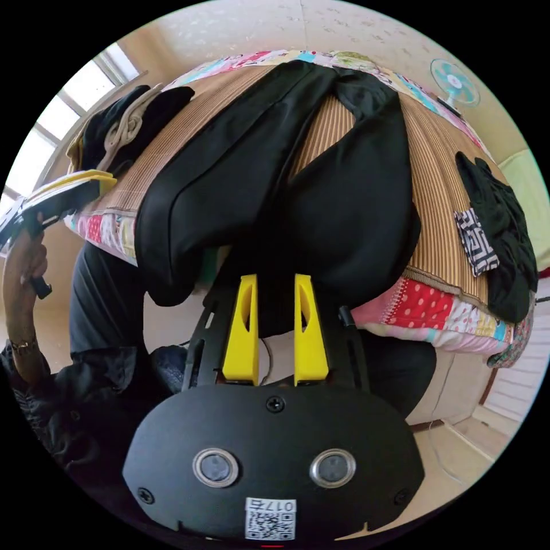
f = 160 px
Query: For this image, determine the depth of the spot at [216, 342]. Round it.
Result: 7 centimetres.
Query: Compute the depth of the spot at [240, 351] in camera coordinates. Round it.
Result: 7 centimetres.
Query: In this photo, does the spot at [400, 310] lie less than 10 centimetres from the point the shot was taken from?
Result: No.
Query: Is the spot at [388, 326] further back in the scene than the spot at [301, 377]?
Result: Yes.
Query: Figure out whether the spot at [153, 162] or the spot at [246, 364] is nearer the camera.
Result: The spot at [246, 364].
